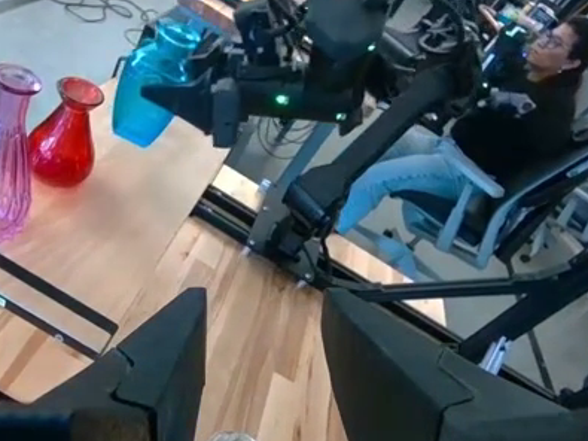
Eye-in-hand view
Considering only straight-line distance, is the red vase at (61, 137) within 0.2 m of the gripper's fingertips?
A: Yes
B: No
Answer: B
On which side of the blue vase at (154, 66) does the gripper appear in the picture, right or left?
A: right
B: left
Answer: A
